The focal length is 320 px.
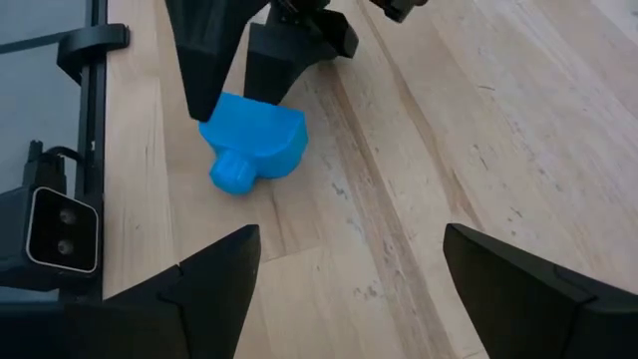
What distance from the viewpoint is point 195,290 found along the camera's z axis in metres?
0.064

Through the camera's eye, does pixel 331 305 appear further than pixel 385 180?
No

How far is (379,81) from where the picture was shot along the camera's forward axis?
0.255 meters

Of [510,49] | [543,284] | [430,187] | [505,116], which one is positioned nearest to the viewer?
[543,284]

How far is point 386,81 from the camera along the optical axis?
0.255 m

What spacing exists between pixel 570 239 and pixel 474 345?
0.293ft

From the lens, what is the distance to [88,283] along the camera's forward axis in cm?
19.0

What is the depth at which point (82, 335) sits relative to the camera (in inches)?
1.49

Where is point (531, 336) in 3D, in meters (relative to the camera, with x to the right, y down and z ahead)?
(0.045, 0.033, 0.068)

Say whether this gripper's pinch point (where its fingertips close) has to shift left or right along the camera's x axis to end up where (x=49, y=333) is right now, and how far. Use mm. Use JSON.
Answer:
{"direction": "left", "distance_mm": 41}

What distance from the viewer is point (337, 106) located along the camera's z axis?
0.811ft

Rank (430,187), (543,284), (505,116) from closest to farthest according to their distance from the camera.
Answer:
(543,284) → (430,187) → (505,116)

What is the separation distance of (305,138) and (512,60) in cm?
18.3

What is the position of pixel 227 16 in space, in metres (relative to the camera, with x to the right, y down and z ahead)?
(-0.044, -0.079, 0.153)

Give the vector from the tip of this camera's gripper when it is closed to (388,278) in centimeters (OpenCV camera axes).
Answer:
(2.9, 3.8, 7.9)

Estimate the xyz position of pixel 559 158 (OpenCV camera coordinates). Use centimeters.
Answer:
(16.3, -1.6, 21.7)

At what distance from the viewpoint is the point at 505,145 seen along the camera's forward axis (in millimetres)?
224

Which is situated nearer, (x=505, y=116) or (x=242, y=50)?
(x=505, y=116)

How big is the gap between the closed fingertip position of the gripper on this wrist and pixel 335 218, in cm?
9.8

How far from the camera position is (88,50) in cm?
27.6

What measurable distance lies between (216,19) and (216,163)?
0.079 m

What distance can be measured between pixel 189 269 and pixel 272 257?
0.129 m

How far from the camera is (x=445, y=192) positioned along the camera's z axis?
0.210m

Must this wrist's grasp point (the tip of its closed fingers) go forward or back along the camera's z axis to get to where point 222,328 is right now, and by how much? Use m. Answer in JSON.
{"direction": "back", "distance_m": 0.032}

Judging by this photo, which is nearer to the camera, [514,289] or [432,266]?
[514,289]

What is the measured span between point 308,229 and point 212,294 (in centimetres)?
13.4

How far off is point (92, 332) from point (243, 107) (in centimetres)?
18.0
